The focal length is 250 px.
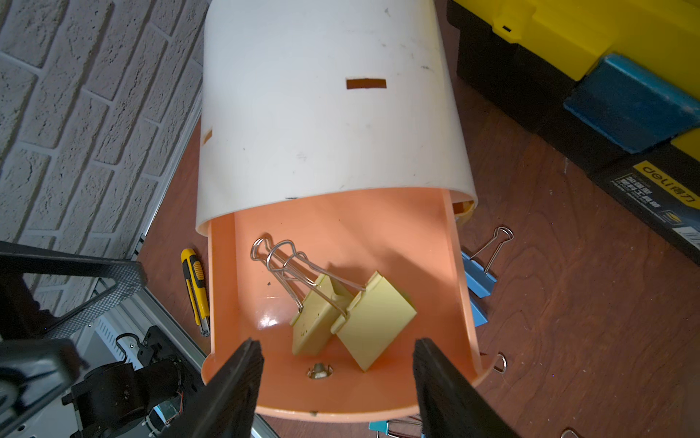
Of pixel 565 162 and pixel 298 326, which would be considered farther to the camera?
pixel 565 162

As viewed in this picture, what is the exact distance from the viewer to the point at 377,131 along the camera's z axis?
12.8 centimetres

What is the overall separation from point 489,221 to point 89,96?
66.6 centimetres

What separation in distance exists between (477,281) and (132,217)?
0.703 meters

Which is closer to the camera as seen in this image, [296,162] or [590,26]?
[296,162]

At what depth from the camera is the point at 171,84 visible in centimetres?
52.4

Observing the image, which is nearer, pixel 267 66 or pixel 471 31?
pixel 267 66

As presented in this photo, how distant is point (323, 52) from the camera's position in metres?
0.139

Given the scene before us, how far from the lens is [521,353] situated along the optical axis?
29.1cm

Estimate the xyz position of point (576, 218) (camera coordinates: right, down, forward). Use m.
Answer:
(0.277, 0.003, 0.286)

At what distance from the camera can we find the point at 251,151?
14.2cm

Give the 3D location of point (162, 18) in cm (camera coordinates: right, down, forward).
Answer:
(-33.7, -35.1, 46.8)

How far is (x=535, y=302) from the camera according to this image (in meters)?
0.291

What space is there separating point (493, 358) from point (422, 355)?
0.283 metres

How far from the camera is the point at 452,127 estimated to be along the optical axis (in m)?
0.152

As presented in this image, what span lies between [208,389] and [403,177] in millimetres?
110

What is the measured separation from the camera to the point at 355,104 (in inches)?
5.16
